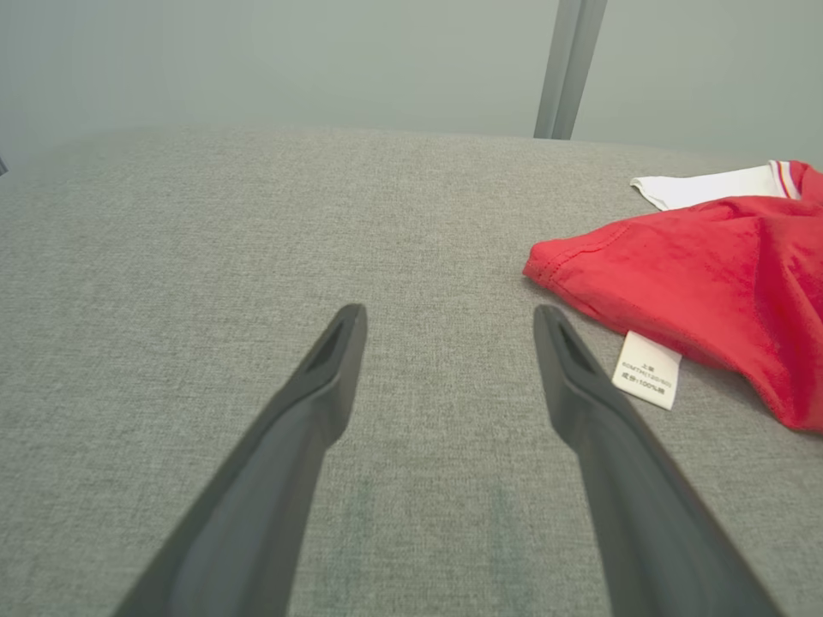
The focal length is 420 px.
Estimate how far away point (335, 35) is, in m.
0.604
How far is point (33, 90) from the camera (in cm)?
64.7
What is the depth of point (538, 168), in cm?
33.7
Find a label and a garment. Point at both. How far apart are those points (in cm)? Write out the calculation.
Label: at (645, 375), depth ~ 18.3 cm
Garment: at (816, 290), depth ~ 18.6 cm
Offset in the image plane ~ 9.1 cm
Depth offset = 18.6 - 18.3 = 0.3 cm
Straight-line distance = sqrt(offset in the image plane**2 + depth offset**2) = sqrt(9.1**2 + 0.3**2) = 9.1 cm
